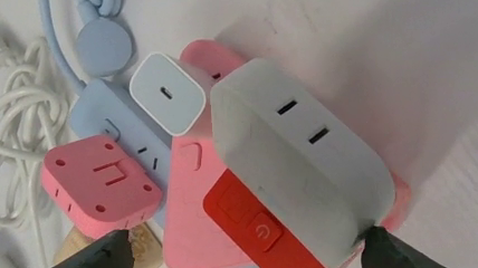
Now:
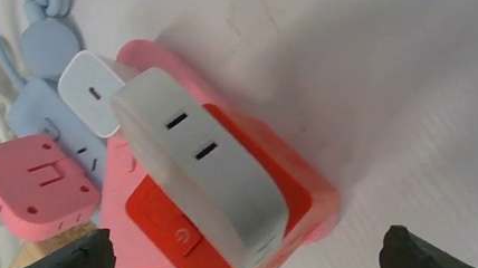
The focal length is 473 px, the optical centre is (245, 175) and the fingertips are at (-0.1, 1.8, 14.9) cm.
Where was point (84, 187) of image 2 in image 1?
[147, 185]
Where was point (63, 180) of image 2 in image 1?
[126, 179]
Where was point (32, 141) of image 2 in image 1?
[96, 141]
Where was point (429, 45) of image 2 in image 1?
out of view
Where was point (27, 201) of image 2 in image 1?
[95, 200]
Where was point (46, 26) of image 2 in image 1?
[100, 26]
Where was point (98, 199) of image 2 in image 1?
[161, 197]
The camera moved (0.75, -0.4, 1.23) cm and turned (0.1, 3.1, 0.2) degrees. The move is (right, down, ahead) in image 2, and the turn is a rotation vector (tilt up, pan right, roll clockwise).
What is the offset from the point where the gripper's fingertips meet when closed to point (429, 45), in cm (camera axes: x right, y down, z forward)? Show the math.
Same point in image 1: out of view, so can't triangulate
Depth ≈ 21.3 cm
Right of the camera = (x - centre x) · depth / focal length = (429 - 245) · 21.3 / 473 = 8.3 cm
Down from the camera = (y - centre y) · depth / focal length = (45 - 175) · 21.3 / 473 = -5.9 cm
From the fingertips = (right, down, depth) - fingertips = (8.3, -5.9, 21.3) - (-0.1, 1.8, 14.9) = (8.4, -7.7, 6.4) cm
Between the fingers? no
